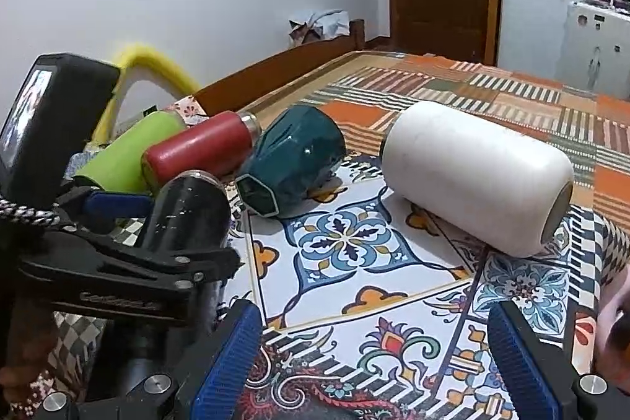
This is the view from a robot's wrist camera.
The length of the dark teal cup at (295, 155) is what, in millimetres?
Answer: 104 millimetres.
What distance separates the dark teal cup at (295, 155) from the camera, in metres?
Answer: 0.299 metres.
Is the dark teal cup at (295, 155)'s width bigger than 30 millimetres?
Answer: Yes.
